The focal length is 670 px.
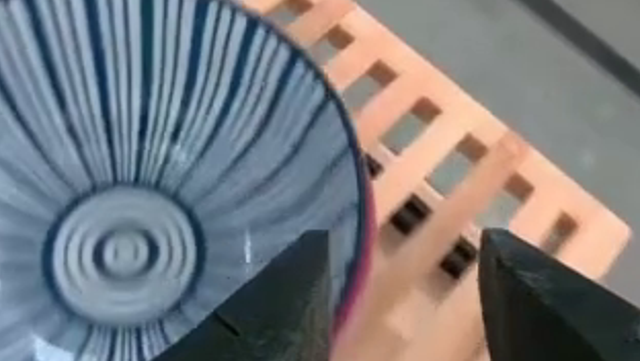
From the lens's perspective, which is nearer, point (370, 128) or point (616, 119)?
point (370, 128)

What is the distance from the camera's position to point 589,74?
1.548 m

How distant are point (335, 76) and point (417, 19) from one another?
1312 mm

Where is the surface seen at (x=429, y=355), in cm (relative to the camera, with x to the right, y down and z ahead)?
(4.2, 6.7, 25.9)

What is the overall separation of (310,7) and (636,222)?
126.8cm

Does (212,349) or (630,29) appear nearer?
(212,349)

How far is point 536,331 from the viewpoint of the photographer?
0.275 feet

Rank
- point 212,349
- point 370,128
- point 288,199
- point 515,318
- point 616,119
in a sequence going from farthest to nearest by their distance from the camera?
1. point 616,119
2. point 370,128
3. point 288,199
4. point 515,318
5. point 212,349

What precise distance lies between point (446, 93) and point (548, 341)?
23.7cm

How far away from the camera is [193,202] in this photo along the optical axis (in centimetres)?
24.1

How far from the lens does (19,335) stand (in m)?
0.216

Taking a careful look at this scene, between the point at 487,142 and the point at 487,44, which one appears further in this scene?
the point at 487,44

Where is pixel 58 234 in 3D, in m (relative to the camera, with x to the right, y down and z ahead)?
(-0.090, 0.018, 0.237)

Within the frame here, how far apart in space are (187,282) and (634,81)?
61.65 inches

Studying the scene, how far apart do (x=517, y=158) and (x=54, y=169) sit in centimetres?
18.9

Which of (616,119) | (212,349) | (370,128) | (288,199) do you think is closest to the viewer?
(212,349)

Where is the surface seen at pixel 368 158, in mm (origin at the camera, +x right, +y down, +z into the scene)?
(21, -10, 294)

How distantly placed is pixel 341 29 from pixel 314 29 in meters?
0.013

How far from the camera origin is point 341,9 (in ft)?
1.060

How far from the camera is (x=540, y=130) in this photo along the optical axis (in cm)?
145.9

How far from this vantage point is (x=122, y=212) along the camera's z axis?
24.3cm

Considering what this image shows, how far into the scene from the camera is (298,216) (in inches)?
8.66

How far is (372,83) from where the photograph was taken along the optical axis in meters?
0.315
